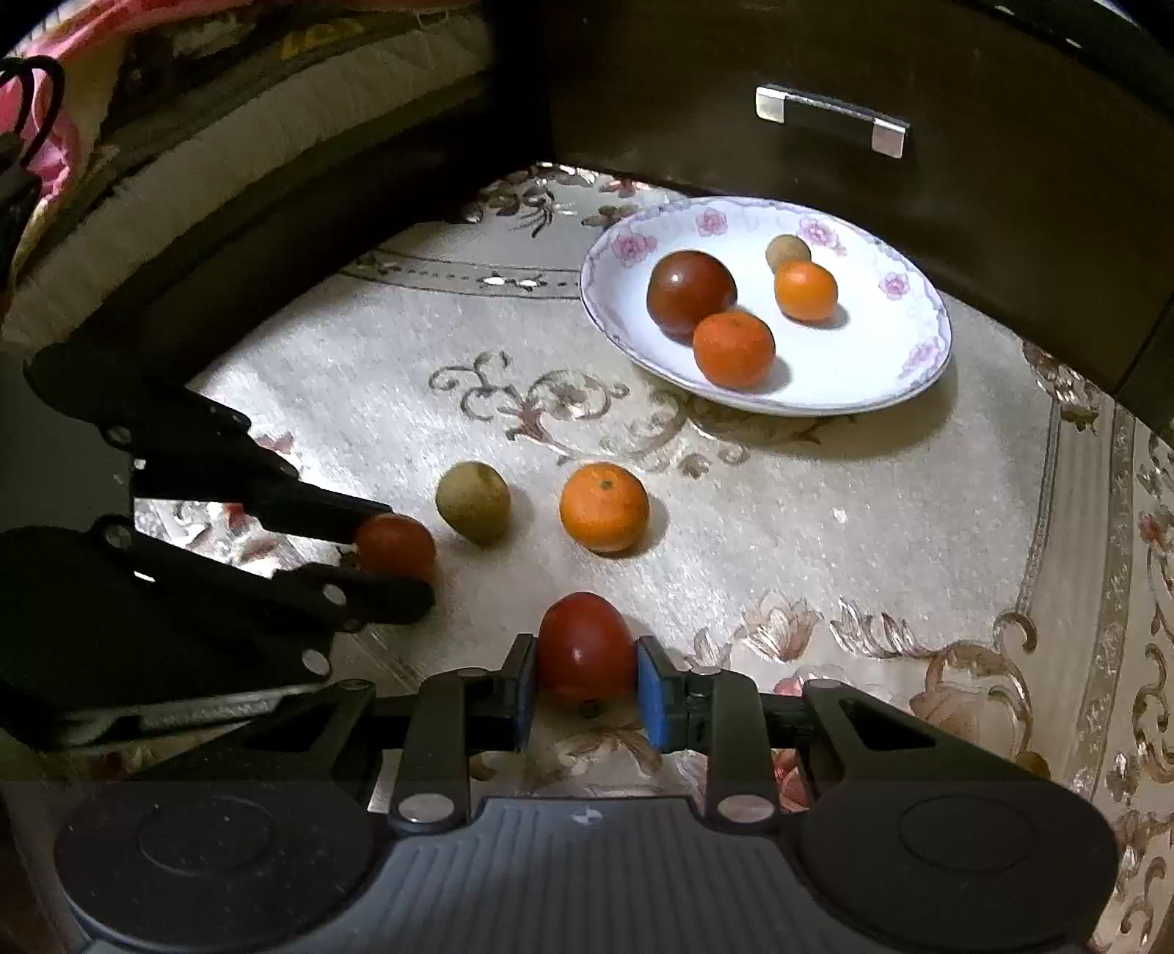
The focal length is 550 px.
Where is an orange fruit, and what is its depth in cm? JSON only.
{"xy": [605, 501], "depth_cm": 18.0}
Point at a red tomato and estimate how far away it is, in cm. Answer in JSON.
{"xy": [585, 641], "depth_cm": 13.2}
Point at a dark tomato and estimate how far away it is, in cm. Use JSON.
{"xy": [690, 286], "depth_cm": 21.8}
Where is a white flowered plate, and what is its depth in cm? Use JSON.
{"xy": [882, 349], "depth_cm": 22.7}
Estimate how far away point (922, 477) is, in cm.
19.8
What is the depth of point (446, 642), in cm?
17.8
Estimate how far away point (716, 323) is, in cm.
21.0
